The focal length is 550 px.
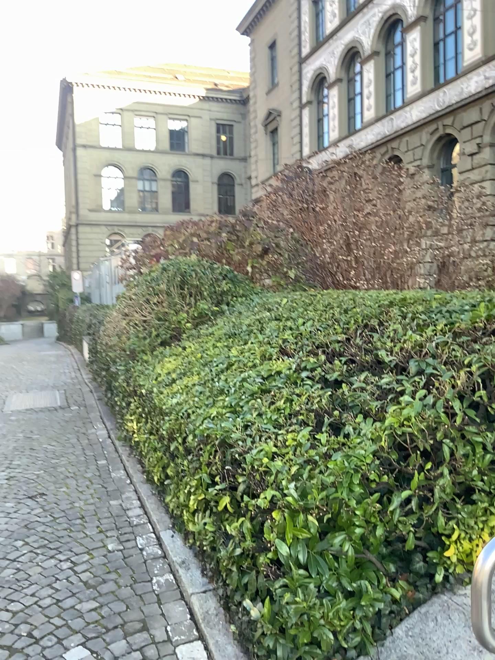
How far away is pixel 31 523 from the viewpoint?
381 cm

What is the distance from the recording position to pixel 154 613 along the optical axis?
2705 millimetres

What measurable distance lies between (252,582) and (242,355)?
1.85 meters

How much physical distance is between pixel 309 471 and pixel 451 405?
26.9 inches

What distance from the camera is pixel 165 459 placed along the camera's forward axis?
3.88 metres

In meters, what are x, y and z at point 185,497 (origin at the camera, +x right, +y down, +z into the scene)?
(-0.36, 1.04, 3.26)

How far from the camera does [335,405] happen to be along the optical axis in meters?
2.65

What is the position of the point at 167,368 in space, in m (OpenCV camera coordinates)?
(-0.70, 0.41, 4.87)

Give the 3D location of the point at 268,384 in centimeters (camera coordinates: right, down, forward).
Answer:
(13, 36, 326)

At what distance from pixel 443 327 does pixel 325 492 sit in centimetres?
132

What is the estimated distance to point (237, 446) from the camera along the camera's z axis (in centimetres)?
273

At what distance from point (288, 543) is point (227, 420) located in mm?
972

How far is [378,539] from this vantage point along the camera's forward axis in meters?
2.13

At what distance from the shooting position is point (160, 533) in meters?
3.58

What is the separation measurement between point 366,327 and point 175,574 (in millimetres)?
1840

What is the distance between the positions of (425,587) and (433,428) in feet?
2.15

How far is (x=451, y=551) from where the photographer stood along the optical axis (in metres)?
2.21

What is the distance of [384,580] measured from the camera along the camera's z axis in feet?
7.21
